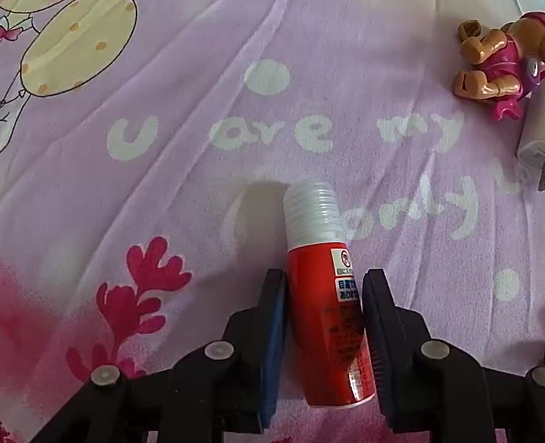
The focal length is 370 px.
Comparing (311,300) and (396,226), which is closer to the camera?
(311,300)

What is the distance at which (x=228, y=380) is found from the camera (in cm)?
7.7

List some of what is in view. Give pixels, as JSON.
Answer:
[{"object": "clear ribbed cap", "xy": [313, 214]}]

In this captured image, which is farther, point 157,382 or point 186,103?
point 186,103

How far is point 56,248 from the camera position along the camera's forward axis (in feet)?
0.408

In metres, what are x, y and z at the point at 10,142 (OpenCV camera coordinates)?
(-0.119, -0.031, 0.134)

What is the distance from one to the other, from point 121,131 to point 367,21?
0.404 feet

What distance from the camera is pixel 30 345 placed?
11.3 centimetres

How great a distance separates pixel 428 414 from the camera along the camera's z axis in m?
0.066

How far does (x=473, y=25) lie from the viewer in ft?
0.495

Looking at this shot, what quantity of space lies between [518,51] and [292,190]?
128 millimetres

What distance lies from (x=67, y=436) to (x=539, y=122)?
197 mm

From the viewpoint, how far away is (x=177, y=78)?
14.5cm

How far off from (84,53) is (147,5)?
39 mm

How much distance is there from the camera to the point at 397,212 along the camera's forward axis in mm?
136

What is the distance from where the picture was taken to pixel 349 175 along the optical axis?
0.456 feet

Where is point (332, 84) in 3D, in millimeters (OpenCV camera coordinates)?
(25, -57, 147)

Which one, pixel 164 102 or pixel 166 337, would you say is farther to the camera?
pixel 164 102
